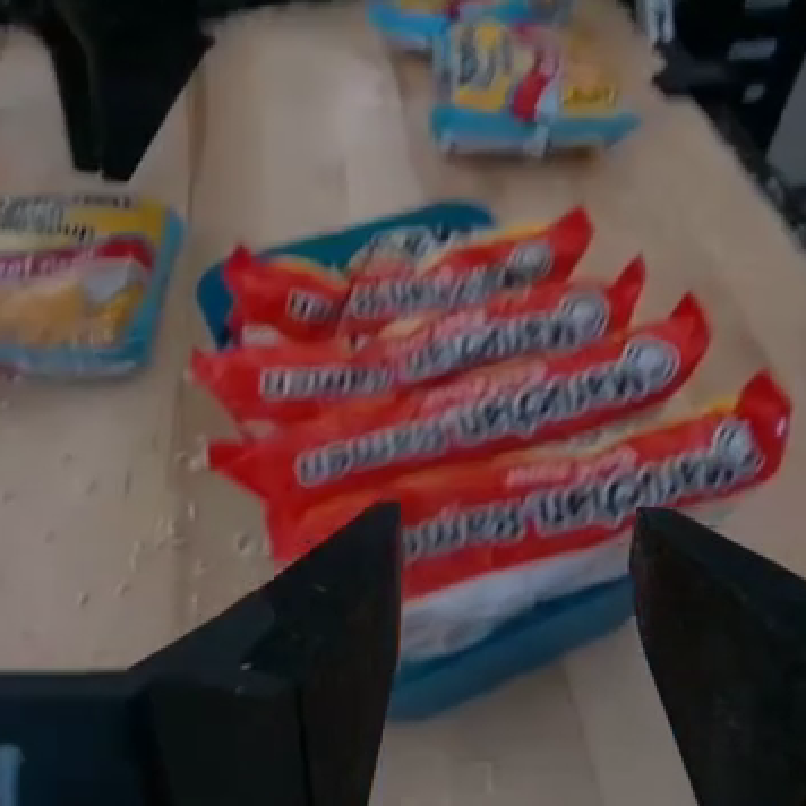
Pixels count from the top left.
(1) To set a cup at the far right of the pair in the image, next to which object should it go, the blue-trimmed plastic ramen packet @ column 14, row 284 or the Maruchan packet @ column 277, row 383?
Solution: the Maruchan packet
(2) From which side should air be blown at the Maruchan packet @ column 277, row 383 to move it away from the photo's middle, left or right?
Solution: right
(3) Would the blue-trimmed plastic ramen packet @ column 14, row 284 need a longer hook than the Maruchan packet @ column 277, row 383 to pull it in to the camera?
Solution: yes
